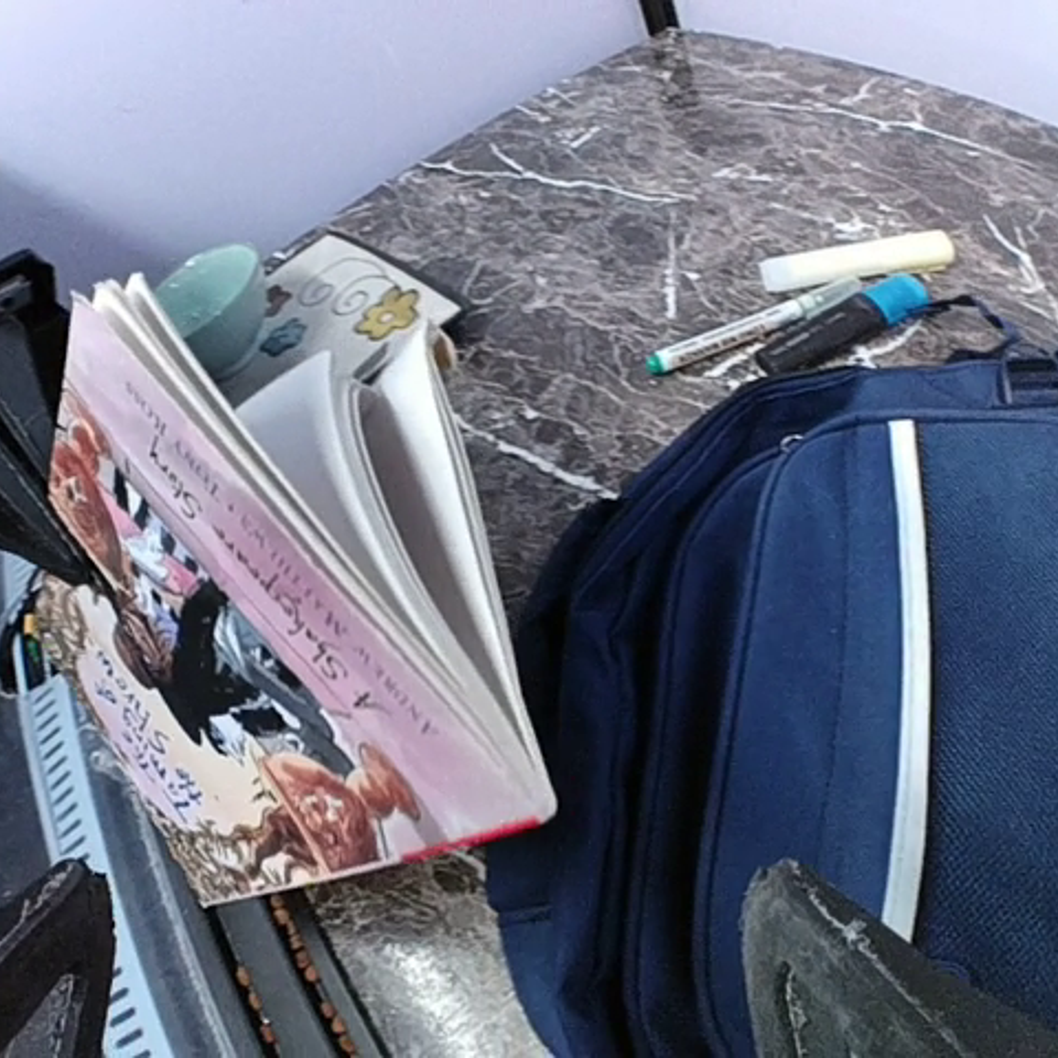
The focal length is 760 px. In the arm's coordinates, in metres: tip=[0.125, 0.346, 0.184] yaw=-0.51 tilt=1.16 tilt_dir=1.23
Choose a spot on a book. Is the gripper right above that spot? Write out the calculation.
Book: pixel (287, 651)
Going straight down, the gripper lands at: (581, 974)
Error right in the picture ≈ -0.037 m
Error up in the picture ≈ 0.057 m
Picture right, in the arm's axes = (cos(yaw), sin(yaw)) = (cos(-0.51), sin(-0.51)) = (0.873, -0.488)
Picture up, in the arm's axes = (-sin(yaw), cos(yaw)) = (0.488, 0.873)
Move = error right × picture right + error up × picture up = -0.037 × (0.873, -0.488) + 0.057 × (0.488, 0.873) = (-0.004, 0.068) m
Target = tip + move = (0.125, 0.346) + (-0.004, 0.068) = (0.121, 0.414) m
Length of the move = √((-0.004)² + 0.068²) = 0.068 m
Lined up (within 0.02 m)? 0.068 ≥ 0.02, so no
